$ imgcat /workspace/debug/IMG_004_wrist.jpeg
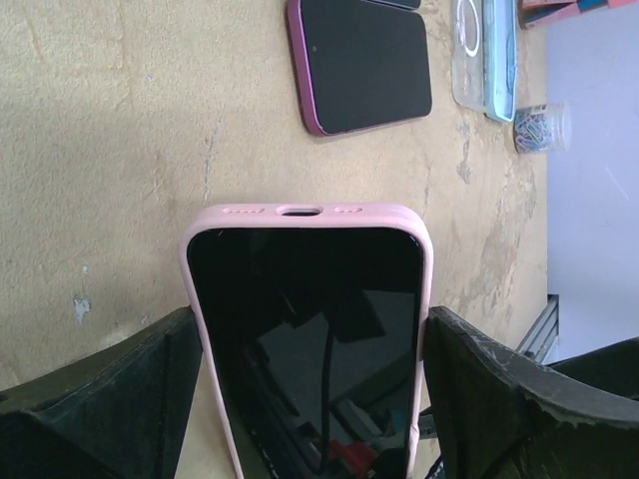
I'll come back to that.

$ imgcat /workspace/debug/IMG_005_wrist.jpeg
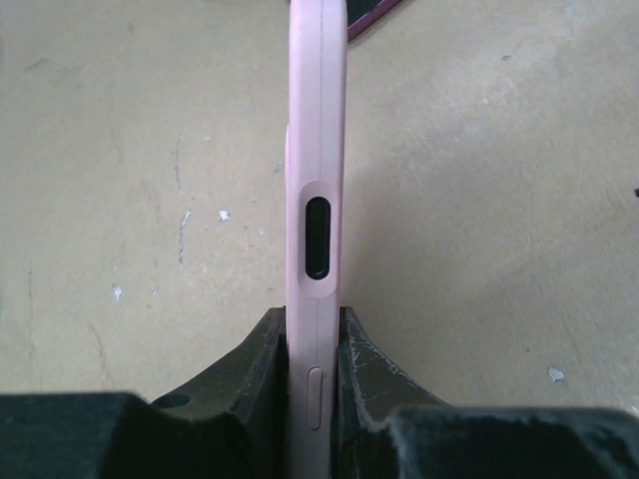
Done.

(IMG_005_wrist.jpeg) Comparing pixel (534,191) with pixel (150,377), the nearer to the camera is pixel (534,191).
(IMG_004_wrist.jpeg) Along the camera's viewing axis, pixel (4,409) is 2.5 inches out.
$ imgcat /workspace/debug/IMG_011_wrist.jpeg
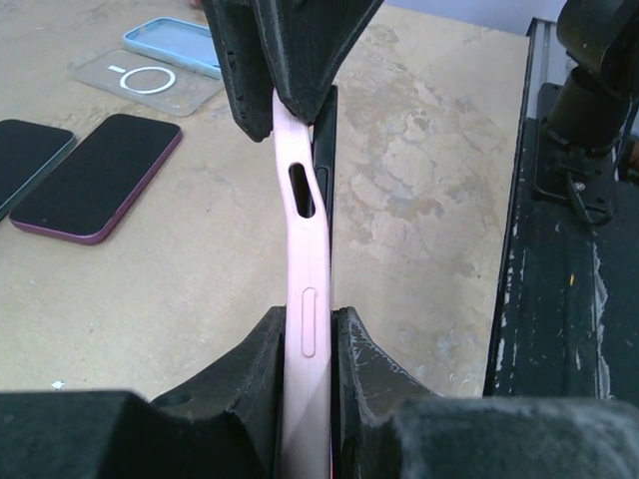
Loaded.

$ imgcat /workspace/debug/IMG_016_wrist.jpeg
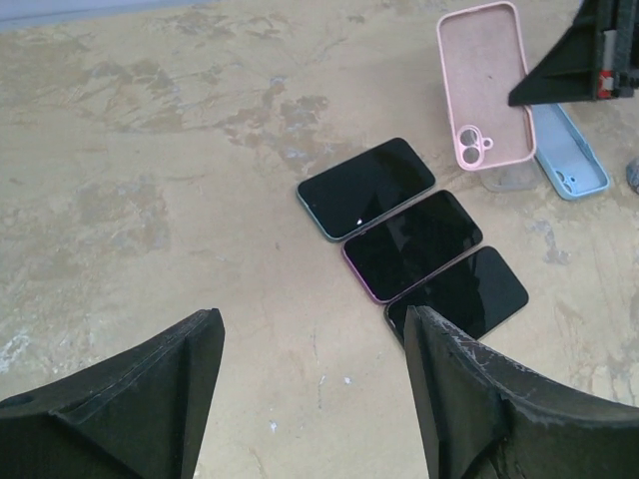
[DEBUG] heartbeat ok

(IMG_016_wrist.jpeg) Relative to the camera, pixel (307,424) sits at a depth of 13.5 inches.
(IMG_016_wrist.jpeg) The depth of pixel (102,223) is 15.2 inches.
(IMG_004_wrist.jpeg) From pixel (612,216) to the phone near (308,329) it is 26.9 inches.
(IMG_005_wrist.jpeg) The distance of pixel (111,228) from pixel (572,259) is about 8.9 inches.
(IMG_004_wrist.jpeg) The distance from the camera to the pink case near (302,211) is 5.2 inches.
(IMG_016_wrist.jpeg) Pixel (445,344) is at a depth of 4.1 inches.
